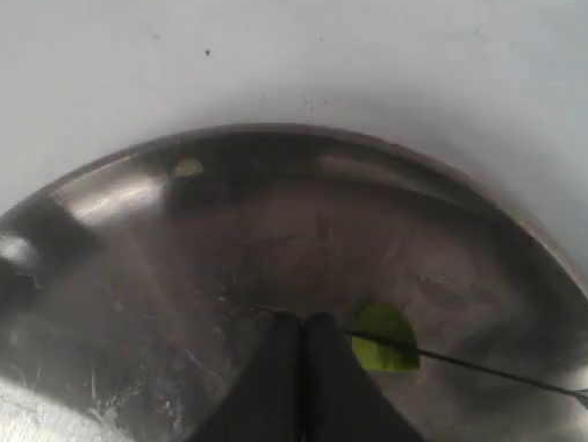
Tell me the distance from the viewpoint to point (325, 383). (in centimetres) Leave out the unit.

8.8

So is point (416, 25) further from the camera than 50 centimeters, would you say?

No

How far away from the viewer does point (586, 47) sit? (in centimetres) Leave out the unit.

24.2

For this image, determine the depth of point (532, 340). (in centimetres) Leave out the unit.

20.2

Point (31, 380) to point (84, 375), how far? (in centimetres) Leave out the unit.

1.6

How far would I have to move to get from point (586, 47) to point (91, 64) in a straight line? (in centimetres) Leave out the unit.

20.2

how far away is point (31, 380) from the camera in this shot
(in centimetres) Leave out the unit.

18.3

